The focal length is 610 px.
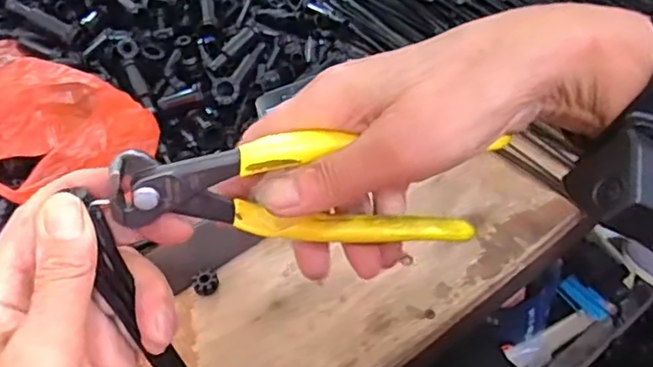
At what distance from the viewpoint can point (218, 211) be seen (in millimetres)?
259

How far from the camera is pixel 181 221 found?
0.254m

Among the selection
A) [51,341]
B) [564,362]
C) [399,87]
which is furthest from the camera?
[564,362]

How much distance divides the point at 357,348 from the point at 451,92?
0.830 feet

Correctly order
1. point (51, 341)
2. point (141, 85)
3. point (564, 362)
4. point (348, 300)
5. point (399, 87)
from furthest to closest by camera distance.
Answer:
point (564, 362)
point (141, 85)
point (348, 300)
point (399, 87)
point (51, 341)

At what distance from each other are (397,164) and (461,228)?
0.085 metres

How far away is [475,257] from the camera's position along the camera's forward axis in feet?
1.555

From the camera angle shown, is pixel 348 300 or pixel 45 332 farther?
pixel 348 300

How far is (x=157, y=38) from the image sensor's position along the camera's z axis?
24.35 inches

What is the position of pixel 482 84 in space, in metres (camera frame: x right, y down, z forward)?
(0.056, -0.035, 0.217)

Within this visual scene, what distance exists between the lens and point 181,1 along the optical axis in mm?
634

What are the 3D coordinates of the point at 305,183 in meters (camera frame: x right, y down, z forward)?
(-0.008, 0.000, 0.239)

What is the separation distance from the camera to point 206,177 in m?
0.242

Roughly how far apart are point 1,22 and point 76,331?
0.461 metres

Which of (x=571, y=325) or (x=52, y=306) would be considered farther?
(x=571, y=325)

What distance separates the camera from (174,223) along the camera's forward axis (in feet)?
0.832

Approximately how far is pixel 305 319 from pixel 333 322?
2.1cm

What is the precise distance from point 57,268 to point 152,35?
0.440 metres

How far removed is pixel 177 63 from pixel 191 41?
0.026 m

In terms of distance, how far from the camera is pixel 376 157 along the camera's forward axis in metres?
0.222

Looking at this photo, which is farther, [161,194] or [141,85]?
[141,85]

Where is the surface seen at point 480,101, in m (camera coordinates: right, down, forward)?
(0.055, -0.029, 0.216)

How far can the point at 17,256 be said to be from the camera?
0.763 ft
